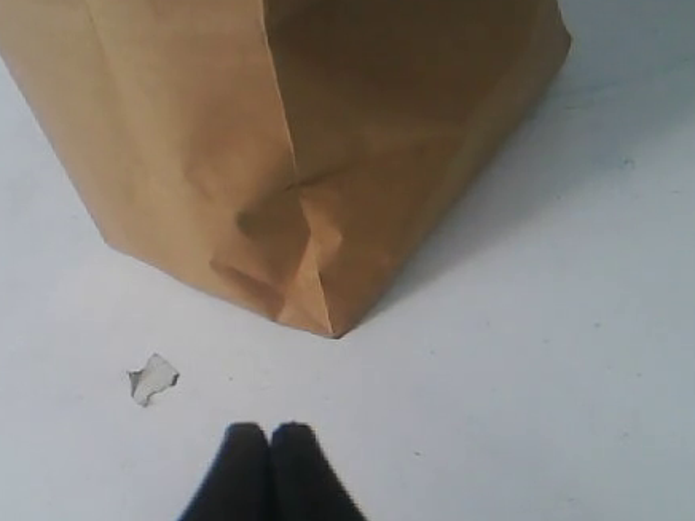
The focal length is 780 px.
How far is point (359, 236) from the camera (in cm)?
29.1
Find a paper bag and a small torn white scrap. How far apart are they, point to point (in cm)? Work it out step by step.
Paper bag: at (268, 101), depth ≈ 22.8 cm
Small torn white scrap: at (158, 375), depth ≈ 32.2 cm
Offset across the image ≈ 10.2 cm
Depth offset = 32.2 - 22.8 = 9.4 cm
Distance = sqrt(offset across the image^2 + depth offset^2) = sqrt(10.2^2 + 9.4^2) = 13.9 cm
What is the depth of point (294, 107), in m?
0.23
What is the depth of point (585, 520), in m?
0.24
